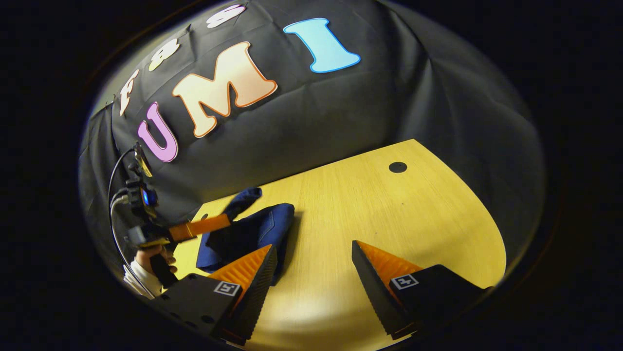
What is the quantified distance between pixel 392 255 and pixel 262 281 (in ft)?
0.350

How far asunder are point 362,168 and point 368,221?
0.225 metres

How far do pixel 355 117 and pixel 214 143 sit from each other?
524 millimetres

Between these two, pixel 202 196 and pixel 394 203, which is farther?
pixel 202 196

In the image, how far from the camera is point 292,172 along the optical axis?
0.603m

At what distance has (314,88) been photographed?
40.3 cm

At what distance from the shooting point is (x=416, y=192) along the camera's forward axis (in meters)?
0.323

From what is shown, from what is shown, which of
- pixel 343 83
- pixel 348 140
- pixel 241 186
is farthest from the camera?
pixel 241 186

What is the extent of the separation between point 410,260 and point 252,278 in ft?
0.874

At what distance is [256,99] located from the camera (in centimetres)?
42.1

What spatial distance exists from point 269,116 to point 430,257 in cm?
59.3

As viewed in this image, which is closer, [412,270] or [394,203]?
[412,270]

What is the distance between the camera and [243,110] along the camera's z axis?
1.449 feet

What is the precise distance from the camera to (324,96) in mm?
418

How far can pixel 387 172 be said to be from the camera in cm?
42.6

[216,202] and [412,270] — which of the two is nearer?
[412,270]

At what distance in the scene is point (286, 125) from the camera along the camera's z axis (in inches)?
18.94

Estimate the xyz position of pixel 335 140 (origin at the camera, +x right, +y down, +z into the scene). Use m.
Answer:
(0.083, -0.153, 0.517)

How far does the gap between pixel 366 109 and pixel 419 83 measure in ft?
0.854

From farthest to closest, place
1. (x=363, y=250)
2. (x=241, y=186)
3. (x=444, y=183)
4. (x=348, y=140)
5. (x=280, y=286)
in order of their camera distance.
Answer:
(x=241, y=186)
(x=348, y=140)
(x=444, y=183)
(x=280, y=286)
(x=363, y=250)

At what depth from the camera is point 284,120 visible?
0.470m

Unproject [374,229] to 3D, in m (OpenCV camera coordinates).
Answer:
(0.133, 0.120, 0.298)

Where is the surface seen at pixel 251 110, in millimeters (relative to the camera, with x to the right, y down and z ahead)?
(-198, -259, 444)
